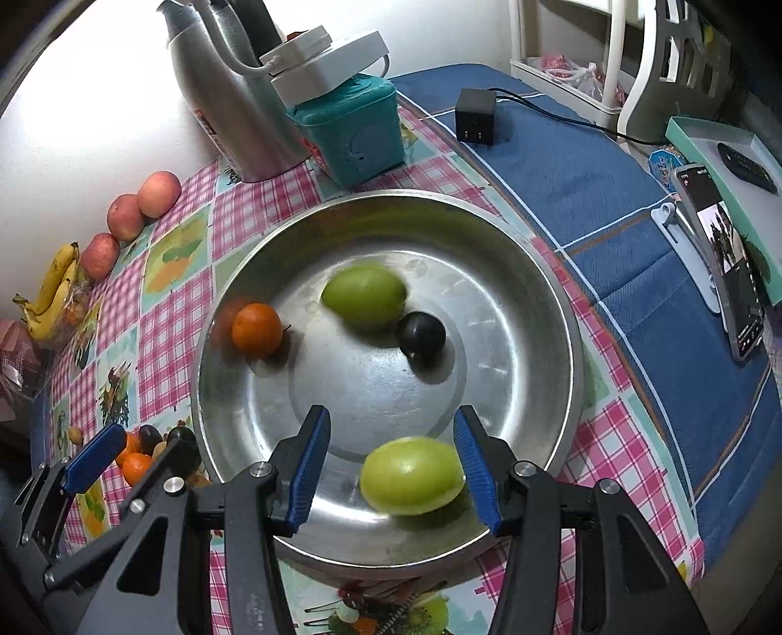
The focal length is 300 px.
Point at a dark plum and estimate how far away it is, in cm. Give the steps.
Location: (421, 335)
Edges: (402, 317), (438, 353)
Apparent size = sqrt((438 - 402)^2 + (353 - 317)^2) = 51 px
Real size ≈ 2.9 cm
Distance from the camera = focal length * real size / apparent size = 300 * 2.9 / 51 = 17.1 cm
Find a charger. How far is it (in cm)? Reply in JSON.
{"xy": [475, 120], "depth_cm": 21.7}
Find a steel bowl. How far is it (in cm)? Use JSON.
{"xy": [538, 274], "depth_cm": 15.0}
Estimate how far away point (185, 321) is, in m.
0.234
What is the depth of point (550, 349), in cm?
14.4
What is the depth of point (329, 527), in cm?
14.0
